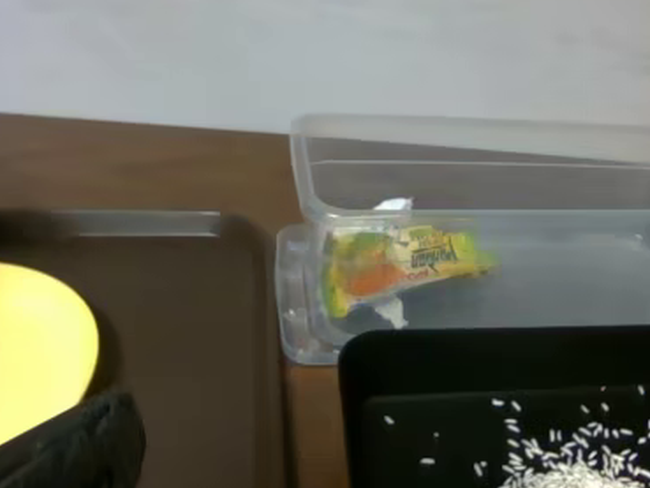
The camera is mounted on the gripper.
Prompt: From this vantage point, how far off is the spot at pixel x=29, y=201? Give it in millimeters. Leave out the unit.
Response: 473

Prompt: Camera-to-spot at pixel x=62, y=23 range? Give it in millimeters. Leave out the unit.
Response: 560

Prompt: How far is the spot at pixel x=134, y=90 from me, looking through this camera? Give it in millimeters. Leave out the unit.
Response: 592

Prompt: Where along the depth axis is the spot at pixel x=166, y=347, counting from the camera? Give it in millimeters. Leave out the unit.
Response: 342

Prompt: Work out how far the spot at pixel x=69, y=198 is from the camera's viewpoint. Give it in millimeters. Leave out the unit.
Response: 478

